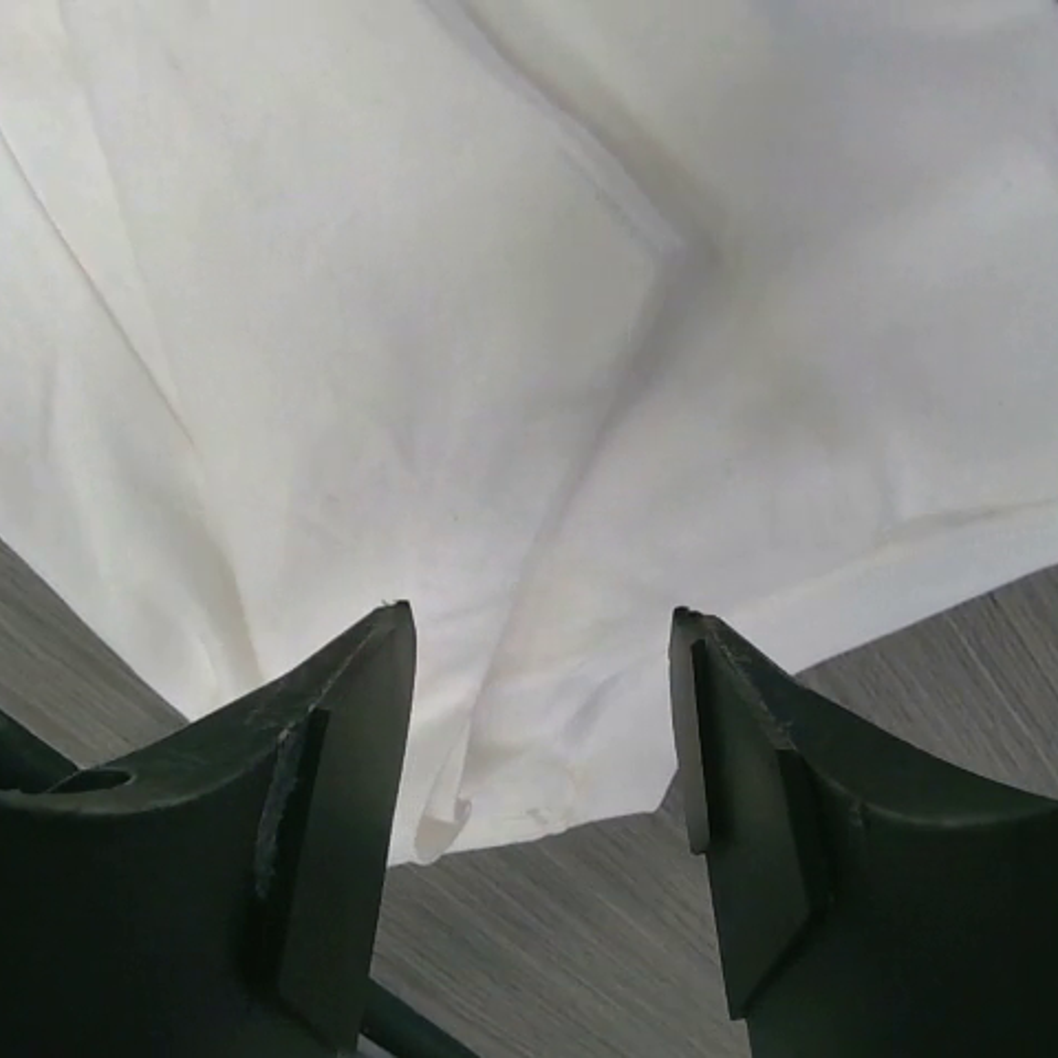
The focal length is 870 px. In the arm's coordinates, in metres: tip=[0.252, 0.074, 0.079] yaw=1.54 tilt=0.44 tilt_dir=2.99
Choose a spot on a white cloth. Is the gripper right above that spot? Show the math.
White cloth: pixel (545, 320)
Going straight down, the gripper lands at: (535, 496)
Offset right in the picture: about 0.003 m
Offset up in the picture: about 0.042 m
Picture right, in the arm's axes = (cos(yaw), sin(yaw)) = (cos(1.54), sin(1.54)) = (0.031, 1.000)
Picture up, in the arm's axes = (-sin(yaw), cos(yaw)) = (-1.000, 0.031)
Move = offset right * picture right + offset up * picture up = 0.003 * (0.031, 1.000) + 0.042 * (-1.000, 0.031) = (-0.042, 0.004) m
Target = tip + move = (0.252, 0.074) + (-0.042, 0.004) = (0.210, 0.078) m
Distance to move = sqrt((-0.042)^2 + 0.004^2) = 0.042 m
Lined up (within 0.02 m)? 0.042 >= 0.02, so no
